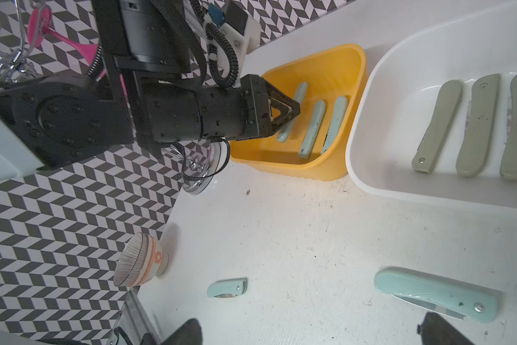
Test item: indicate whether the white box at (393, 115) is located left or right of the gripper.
I'd say right.
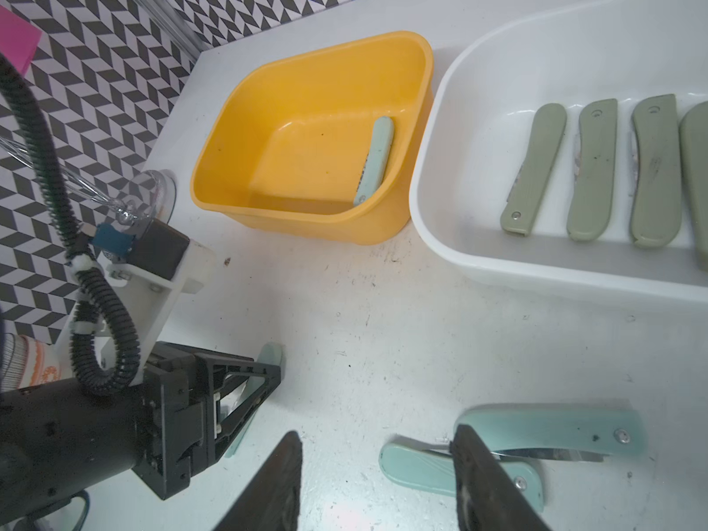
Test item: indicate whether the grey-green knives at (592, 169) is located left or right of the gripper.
I'd say right.
